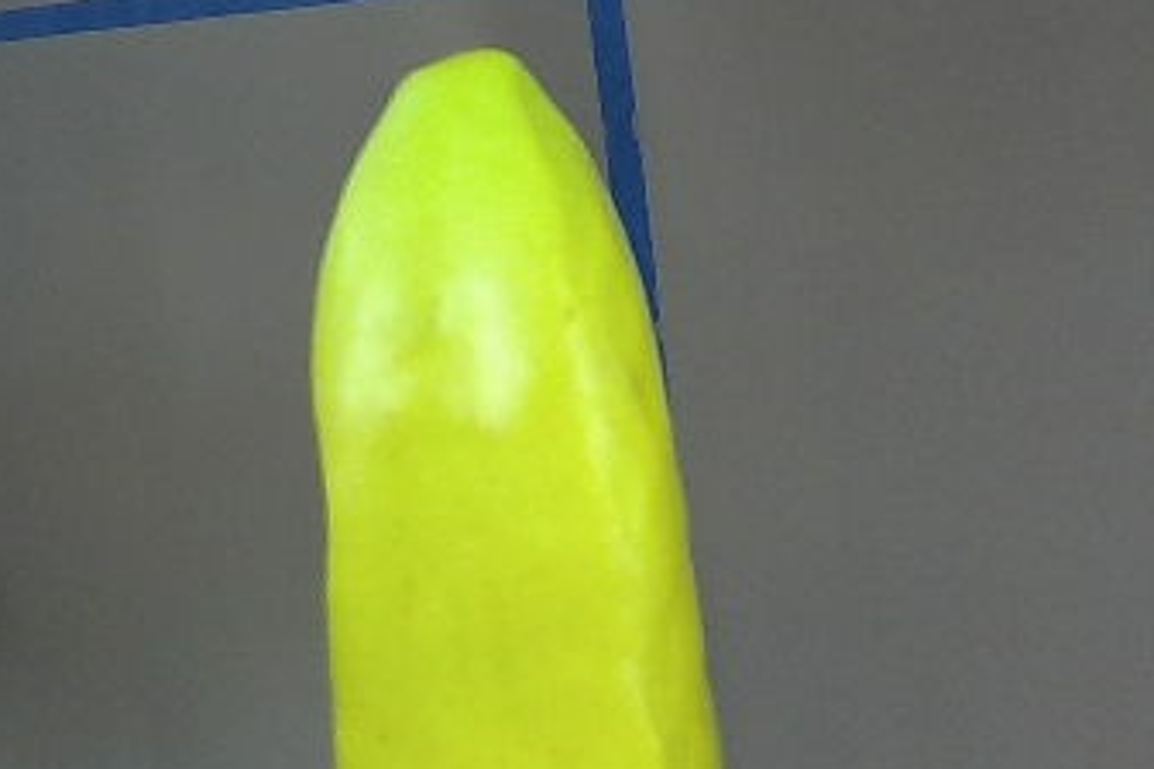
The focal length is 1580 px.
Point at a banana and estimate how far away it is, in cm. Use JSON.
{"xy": [530, 767], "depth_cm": 13.6}
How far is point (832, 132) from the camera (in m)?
0.395
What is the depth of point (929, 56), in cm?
38.0
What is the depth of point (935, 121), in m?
0.382
